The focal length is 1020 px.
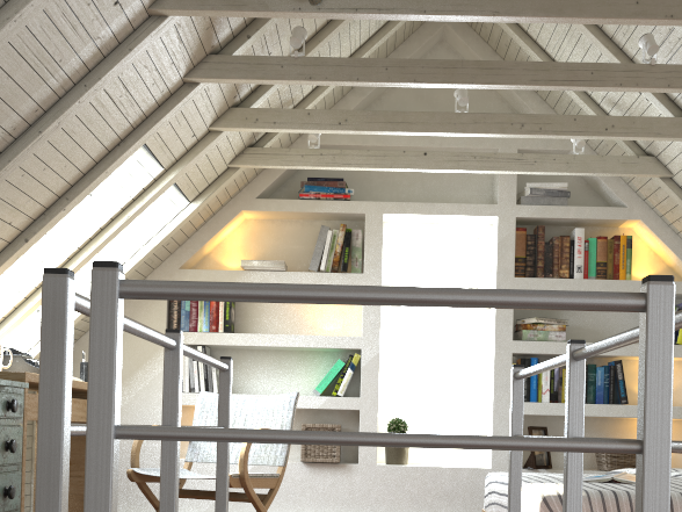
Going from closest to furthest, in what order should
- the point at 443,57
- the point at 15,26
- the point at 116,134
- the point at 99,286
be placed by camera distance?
the point at 99,286 → the point at 15,26 → the point at 116,134 → the point at 443,57

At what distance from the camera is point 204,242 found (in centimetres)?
547

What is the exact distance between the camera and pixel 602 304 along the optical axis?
1.19 meters

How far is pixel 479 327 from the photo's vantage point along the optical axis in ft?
18.4

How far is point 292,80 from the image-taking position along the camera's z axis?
12.4ft

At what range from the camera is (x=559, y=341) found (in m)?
5.34

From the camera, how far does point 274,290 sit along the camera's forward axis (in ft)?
3.95

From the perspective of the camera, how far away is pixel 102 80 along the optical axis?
128 inches

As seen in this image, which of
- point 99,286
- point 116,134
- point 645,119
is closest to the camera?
point 99,286

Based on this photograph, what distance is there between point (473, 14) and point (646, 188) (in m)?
2.45

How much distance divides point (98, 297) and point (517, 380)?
1763 mm

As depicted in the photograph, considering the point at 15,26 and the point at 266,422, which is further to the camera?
the point at 266,422

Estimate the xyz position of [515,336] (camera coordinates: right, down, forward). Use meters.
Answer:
(0.95, 0.43, 5.55)

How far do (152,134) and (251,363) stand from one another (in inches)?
78.2

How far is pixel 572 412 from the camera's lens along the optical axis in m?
1.99

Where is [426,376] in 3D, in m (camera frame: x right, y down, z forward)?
(0.48, 0.67, 5.69)

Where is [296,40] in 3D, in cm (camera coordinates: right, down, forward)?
(-16, -76, 384)

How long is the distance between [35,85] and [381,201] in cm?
287

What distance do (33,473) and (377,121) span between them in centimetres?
262

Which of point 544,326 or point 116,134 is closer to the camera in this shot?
point 116,134

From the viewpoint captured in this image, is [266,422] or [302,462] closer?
[266,422]

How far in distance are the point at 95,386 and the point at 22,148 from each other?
2.18m

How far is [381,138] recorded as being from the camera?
5541mm
